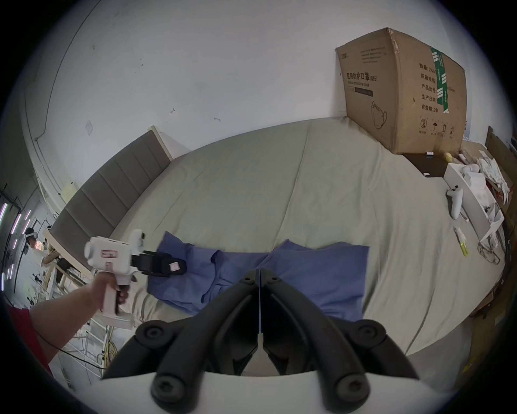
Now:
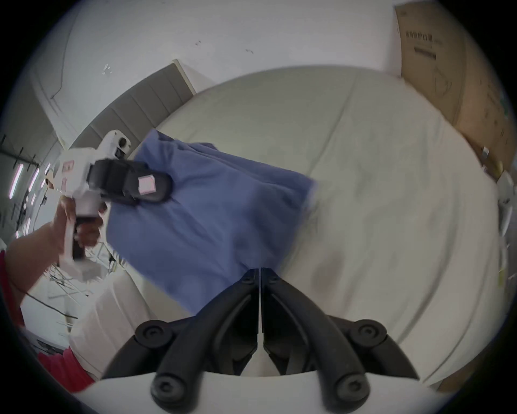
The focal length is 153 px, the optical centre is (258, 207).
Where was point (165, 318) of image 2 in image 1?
hidden
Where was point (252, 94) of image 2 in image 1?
[225, 168]
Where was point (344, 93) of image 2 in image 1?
[296, 160]
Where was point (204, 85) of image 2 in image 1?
[180, 152]
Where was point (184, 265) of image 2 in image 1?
hidden
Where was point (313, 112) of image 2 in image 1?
[273, 187]
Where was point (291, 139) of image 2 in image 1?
[260, 215]
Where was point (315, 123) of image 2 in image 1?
[275, 198]
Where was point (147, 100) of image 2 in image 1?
[131, 167]
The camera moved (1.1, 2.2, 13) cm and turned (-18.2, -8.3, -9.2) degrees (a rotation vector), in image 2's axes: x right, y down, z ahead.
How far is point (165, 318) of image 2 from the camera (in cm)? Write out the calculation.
Same point in image 1: hidden, so can't triangulate
Depth ≈ 15.2 cm
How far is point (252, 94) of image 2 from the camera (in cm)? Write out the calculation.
Same point in image 1: (225, 168)
Lens distortion: too large to triangulate
Depth ≈ 45.2 cm
